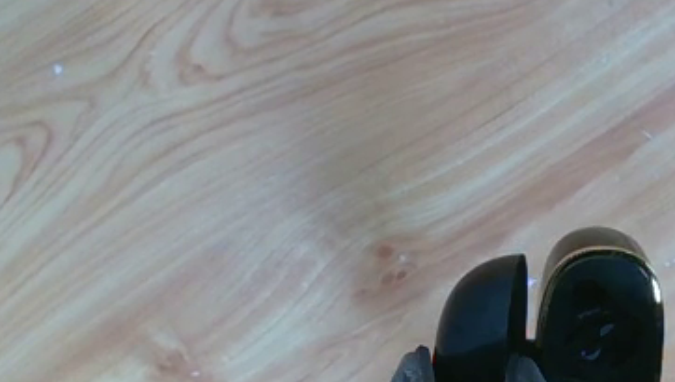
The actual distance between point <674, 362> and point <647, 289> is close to 21 centimeters.
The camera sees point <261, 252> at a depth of 31 centimeters.
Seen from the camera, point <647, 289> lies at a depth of 14 centimeters.
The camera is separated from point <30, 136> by 30 centimeters.
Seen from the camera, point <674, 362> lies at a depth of 32 centimeters.
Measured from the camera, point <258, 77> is 30 centimeters away.
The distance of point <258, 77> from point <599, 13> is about 12 centimeters.
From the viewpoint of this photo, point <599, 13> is 29 centimeters away.
